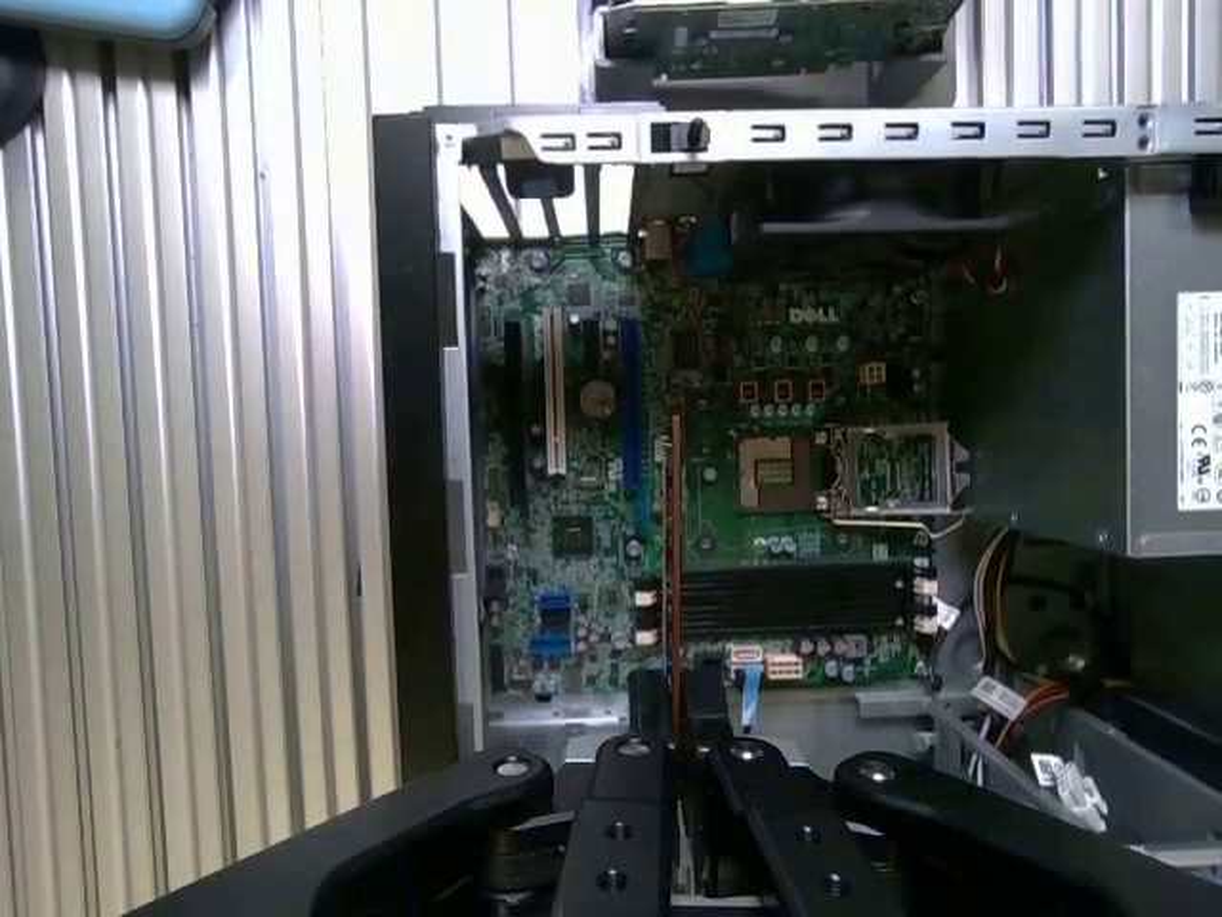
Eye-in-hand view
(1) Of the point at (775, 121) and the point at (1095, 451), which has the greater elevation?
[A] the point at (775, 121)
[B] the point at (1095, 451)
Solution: [A] the point at (775, 121)
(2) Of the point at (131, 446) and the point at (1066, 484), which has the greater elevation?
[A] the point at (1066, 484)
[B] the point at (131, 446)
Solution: [A] the point at (1066, 484)
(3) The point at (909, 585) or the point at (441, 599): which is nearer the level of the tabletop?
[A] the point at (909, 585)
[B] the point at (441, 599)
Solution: [A] the point at (909, 585)
